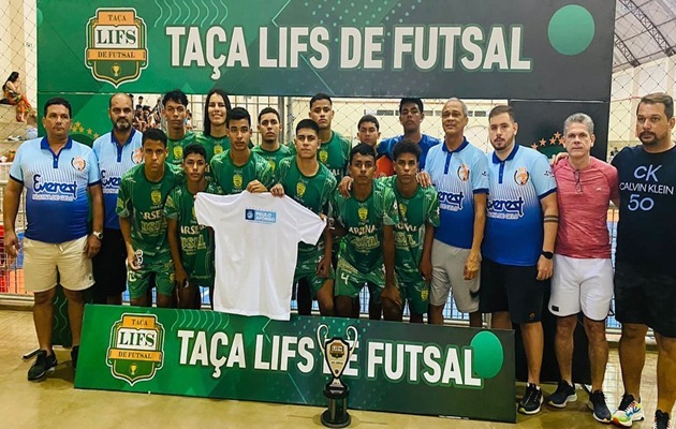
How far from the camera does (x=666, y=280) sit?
326 centimetres

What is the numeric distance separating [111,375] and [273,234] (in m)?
1.52

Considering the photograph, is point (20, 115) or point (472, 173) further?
point (20, 115)

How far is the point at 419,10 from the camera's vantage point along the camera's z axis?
4.11 m

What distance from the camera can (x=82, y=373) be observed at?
390 centimetres

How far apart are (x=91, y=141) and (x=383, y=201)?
2.57 metres

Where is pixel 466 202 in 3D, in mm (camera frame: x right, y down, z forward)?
(882, -85, 3791)

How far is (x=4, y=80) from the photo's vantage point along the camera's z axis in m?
11.7

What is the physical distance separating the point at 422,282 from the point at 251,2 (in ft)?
8.23

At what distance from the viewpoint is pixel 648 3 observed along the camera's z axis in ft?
58.4

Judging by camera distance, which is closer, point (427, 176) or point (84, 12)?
point (427, 176)

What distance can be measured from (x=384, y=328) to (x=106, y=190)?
2359mm

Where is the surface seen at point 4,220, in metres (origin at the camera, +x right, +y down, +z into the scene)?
(-2.45, 0.04, 4.06)

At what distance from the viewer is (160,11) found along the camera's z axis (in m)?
4.38

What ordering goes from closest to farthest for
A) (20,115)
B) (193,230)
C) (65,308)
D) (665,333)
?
(665,333), (193,230), (65,308), (20,115)

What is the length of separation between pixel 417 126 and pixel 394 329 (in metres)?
1.60

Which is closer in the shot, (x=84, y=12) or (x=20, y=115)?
(x=84, y=12)

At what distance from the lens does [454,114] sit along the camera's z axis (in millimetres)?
3736

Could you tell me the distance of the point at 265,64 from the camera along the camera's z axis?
4312mm

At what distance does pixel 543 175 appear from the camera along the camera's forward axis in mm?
3623

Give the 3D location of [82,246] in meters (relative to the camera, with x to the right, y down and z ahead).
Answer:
(-1.90, 0.23, 4.08)

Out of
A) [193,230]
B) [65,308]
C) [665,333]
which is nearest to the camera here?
[665,333]

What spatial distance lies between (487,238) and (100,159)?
2.96m
